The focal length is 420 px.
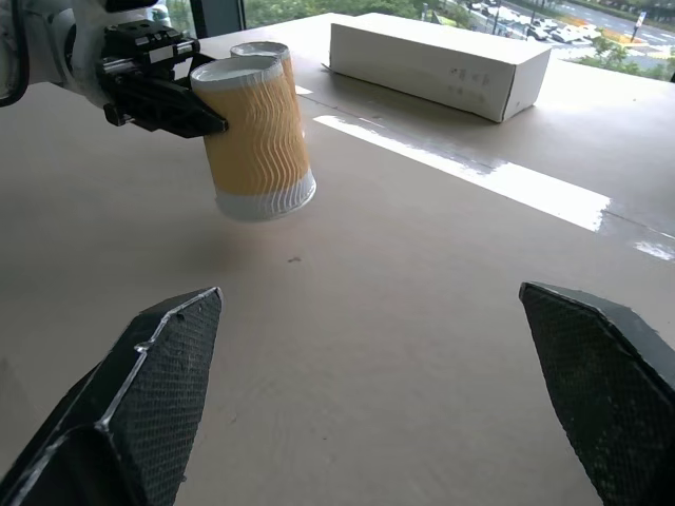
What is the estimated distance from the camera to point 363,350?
222mm

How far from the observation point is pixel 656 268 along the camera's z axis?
262 millimetres

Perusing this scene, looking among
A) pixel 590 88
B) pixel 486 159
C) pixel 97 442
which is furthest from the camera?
pixel 590 88

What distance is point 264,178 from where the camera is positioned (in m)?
0.28

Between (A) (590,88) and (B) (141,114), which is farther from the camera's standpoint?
(A) (590,88)

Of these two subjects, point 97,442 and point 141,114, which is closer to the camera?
point 97,442

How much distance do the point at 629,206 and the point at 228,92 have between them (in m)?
0.30

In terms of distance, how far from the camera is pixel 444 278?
0.852ft

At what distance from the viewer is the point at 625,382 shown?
0.07 metres

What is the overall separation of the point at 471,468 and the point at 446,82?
41.7cm

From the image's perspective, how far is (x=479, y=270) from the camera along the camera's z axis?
26.4cm

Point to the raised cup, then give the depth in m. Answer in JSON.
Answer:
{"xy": [255, 138], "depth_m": 0.264}

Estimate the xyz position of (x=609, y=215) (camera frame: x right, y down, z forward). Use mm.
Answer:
(206, -28, 305)

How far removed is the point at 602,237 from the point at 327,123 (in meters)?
0.28

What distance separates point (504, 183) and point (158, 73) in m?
0.28

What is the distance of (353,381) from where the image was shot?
0.21m

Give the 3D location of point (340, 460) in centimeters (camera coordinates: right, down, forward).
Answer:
(0.4, 8.9, 17.8)

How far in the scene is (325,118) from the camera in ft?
1.51
